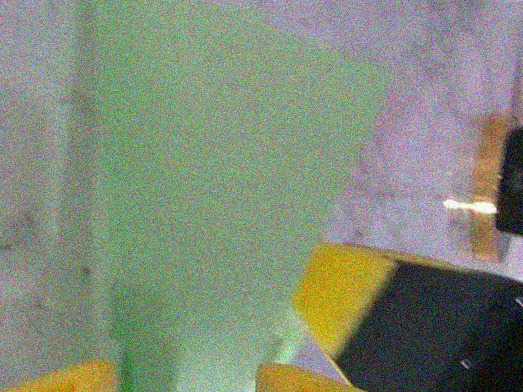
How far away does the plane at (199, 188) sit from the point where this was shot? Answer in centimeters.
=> 15.0 cm
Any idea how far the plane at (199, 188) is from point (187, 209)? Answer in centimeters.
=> 0.6 cm
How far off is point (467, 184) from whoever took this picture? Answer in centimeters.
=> 55.5 cm
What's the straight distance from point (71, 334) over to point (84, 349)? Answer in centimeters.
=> 0.7 cm
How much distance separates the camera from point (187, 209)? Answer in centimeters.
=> 15.0 cm
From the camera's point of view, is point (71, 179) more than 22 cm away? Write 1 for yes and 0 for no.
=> 0
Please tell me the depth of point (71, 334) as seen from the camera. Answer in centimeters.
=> 15.0 cm
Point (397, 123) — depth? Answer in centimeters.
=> 36.9 cm
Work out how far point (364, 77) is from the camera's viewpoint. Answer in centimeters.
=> 14.3 cm
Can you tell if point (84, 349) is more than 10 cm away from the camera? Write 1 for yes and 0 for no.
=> 1
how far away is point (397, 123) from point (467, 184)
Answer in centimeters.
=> 21.6 cm
